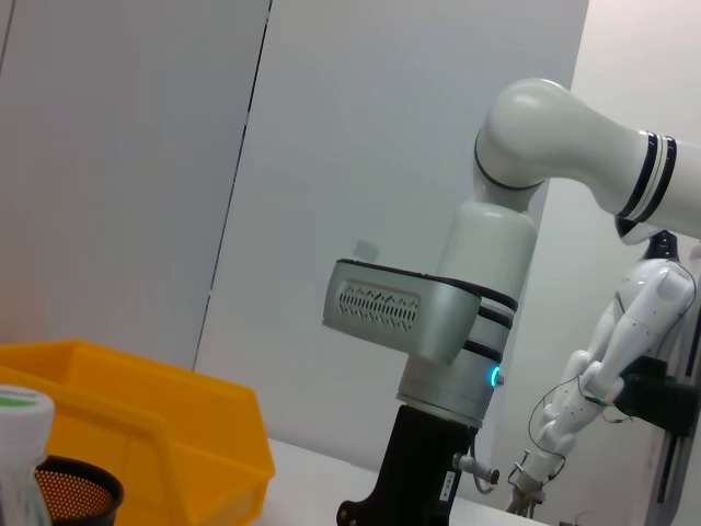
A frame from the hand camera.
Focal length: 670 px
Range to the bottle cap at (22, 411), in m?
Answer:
Approximately 0.215m.
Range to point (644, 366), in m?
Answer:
Approximately 1.867m.
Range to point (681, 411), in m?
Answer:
Approximately 1.842m.
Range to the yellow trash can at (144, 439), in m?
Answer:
Approximately 0.436m.
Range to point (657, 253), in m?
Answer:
Approximately 1.927m.
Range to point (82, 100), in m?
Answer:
Approximately 0.588m.
